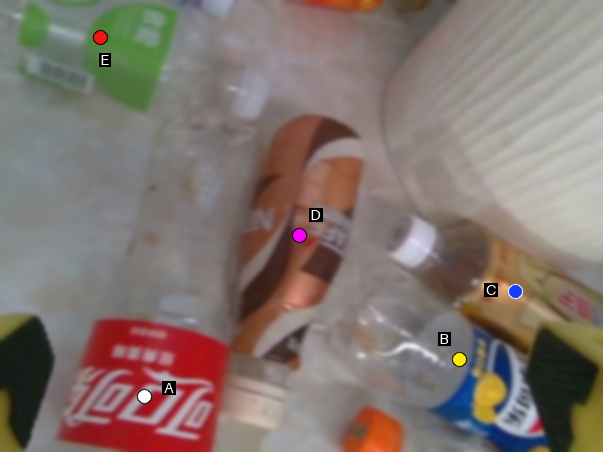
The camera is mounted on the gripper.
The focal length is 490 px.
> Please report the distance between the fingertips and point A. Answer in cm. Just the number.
11.4
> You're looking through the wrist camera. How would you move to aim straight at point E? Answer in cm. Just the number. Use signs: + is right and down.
(-9.7, -2.1)
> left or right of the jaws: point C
right
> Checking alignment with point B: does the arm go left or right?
right
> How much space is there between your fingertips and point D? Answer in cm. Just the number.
15.7
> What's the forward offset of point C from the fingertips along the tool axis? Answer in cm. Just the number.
15.6
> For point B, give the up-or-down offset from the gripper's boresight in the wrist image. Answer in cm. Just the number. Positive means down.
13.1
